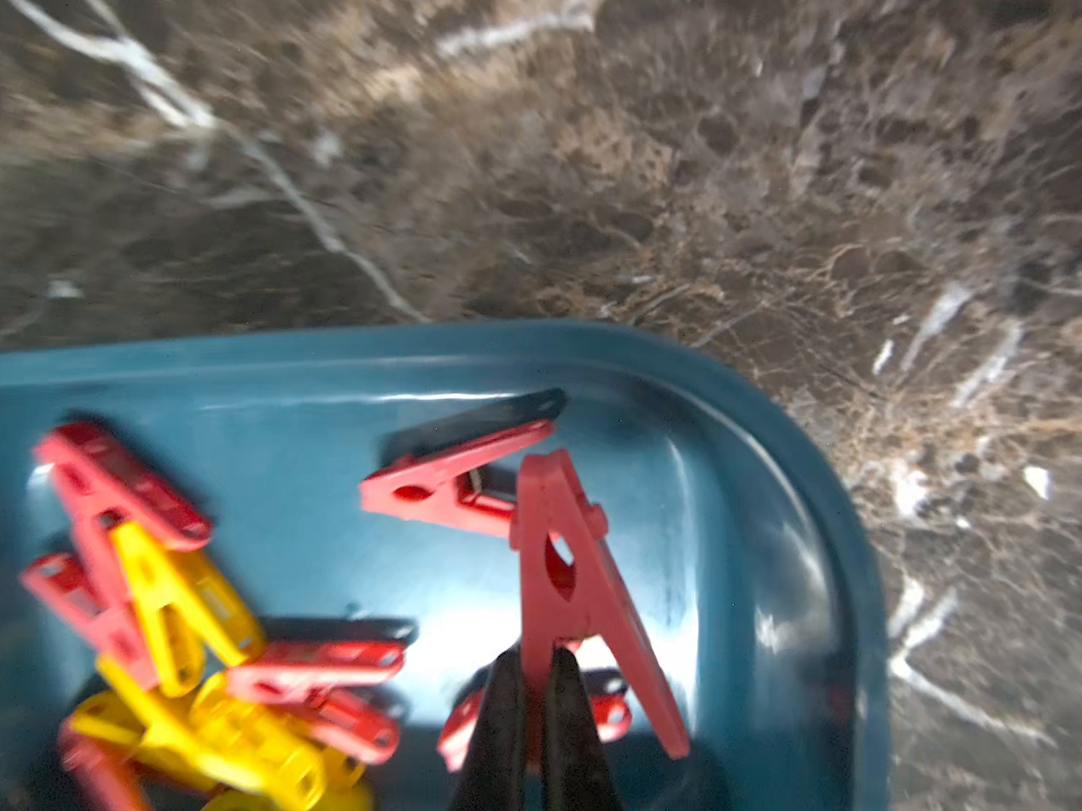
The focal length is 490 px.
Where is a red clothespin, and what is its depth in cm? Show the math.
Pixel: (428, 489)
Endpoints: (453, 448), (477, 532)
Apparent span = √((477 - 453)² + (532 - 448)²) = 87 px
Real span ≈ 2.3 cm
Depth = focal length · real span / apparent span = 490 · 2.3 / 87 = 13.0 cm
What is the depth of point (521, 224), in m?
0.14
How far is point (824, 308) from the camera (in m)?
0.13
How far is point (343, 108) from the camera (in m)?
0.14
